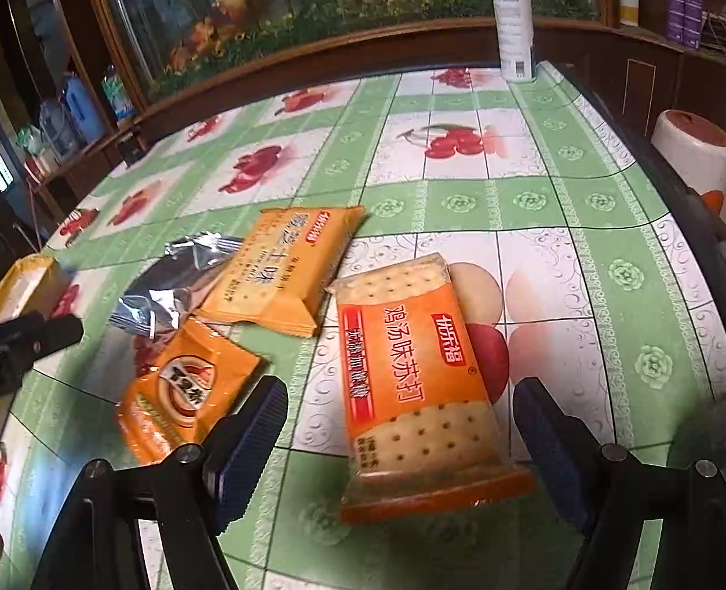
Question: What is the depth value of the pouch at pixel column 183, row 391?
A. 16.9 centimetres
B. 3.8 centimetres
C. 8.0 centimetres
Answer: A.

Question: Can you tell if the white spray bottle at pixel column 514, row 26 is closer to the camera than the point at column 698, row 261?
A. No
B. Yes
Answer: A.

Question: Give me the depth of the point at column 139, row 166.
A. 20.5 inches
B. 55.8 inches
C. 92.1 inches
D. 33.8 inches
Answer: A.

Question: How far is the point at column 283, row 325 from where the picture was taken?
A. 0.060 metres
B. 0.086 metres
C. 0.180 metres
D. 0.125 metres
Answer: C.

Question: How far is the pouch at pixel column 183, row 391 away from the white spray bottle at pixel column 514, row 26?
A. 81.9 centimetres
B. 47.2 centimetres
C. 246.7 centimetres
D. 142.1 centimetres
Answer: B.

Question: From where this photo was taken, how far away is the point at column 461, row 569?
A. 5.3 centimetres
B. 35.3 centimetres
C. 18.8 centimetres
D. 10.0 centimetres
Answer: D.

